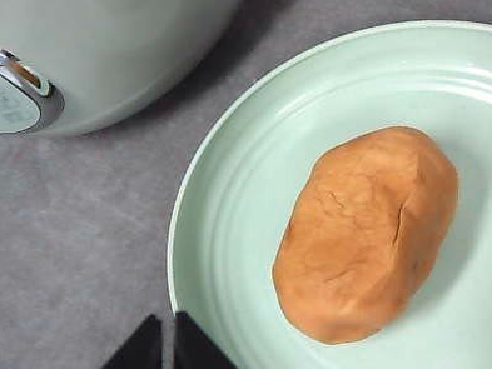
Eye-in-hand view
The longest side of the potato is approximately nine centimetres.
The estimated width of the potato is six centimetres.
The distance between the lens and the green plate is twenty-nine centimetres.
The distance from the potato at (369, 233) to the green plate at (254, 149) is ten centimetres.
